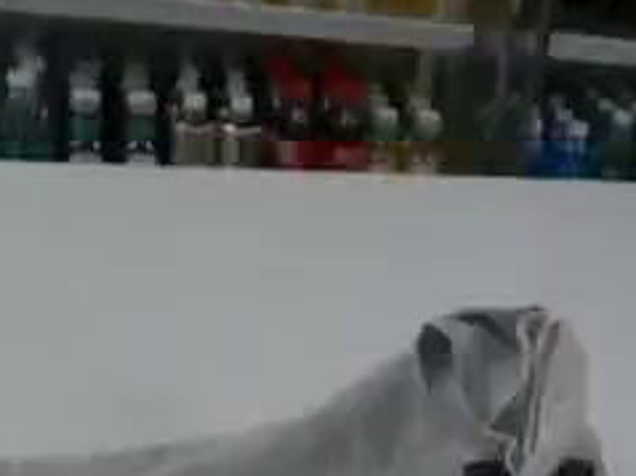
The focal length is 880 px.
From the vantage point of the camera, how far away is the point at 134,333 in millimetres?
397

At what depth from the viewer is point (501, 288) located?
463mm

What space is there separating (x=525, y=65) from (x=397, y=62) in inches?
12.89

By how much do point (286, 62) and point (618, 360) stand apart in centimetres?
109.4

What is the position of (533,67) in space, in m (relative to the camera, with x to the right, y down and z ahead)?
(0.313, -0.246, 1.241)

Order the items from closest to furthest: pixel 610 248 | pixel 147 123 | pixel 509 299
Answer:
1. pixel 509 299
2. pixel 610 248
3. pixel 147 123

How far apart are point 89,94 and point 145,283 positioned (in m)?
0.93

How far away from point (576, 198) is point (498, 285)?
5.83 inches

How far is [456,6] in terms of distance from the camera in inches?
51.86

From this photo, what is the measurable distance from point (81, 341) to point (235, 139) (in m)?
0.97

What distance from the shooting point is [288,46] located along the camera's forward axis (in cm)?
147.5

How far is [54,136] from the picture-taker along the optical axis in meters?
1.32

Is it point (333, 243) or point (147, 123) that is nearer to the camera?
point (333, 243)

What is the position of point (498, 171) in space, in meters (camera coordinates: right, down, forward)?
(0.277, -0.101, 1.315)

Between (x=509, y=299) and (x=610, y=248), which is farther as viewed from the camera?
(x=610, y=248)

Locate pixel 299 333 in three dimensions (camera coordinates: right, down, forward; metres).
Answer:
(-0.007, 0.044, 0.407)

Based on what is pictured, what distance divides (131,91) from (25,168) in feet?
2.73

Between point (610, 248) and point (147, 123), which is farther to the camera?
point (147, 123)

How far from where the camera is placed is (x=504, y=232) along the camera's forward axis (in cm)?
52.2

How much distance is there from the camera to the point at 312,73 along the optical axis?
140.2 cm

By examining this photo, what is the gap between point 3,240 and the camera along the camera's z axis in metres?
0.46

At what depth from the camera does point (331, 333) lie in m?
0.41

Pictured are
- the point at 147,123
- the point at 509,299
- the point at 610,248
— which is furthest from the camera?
the point at 147,123
